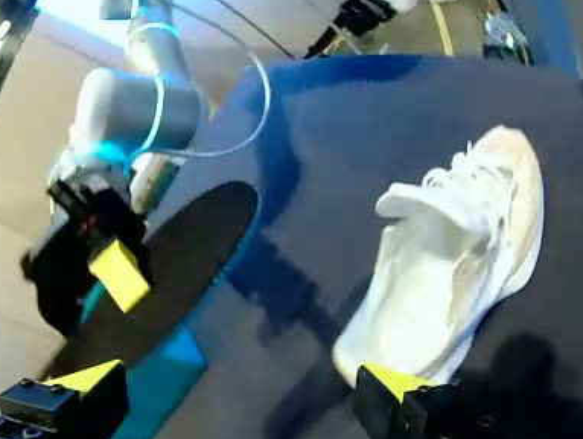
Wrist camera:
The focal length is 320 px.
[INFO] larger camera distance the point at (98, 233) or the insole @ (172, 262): The point at (98, 233).
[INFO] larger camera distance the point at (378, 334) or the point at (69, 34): The point at (69, 34).
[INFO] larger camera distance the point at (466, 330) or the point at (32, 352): The point at (32, 352).
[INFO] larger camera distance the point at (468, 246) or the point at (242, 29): The point at (242, 29).
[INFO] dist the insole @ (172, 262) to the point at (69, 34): 228.2 cm.
